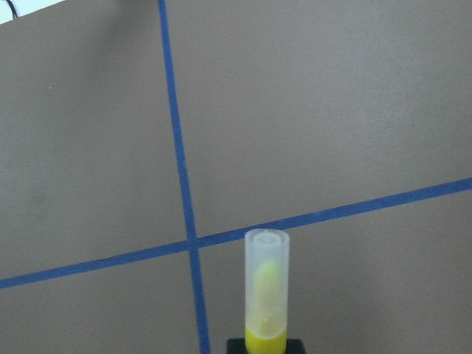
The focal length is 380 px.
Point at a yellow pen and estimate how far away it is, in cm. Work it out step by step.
Position in the image: (266, 244)
Edges: (246, 291), (287, 291)
Apparent span = 287 − 246 = 41 px
True span ≈ 1.6 cm
Distance from the camera = focal length × true span / apparent span = 380 × 1.6 / 41 = 14.8 cm
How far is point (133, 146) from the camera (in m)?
0.444
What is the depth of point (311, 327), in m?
0.331
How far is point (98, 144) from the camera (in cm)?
45.8
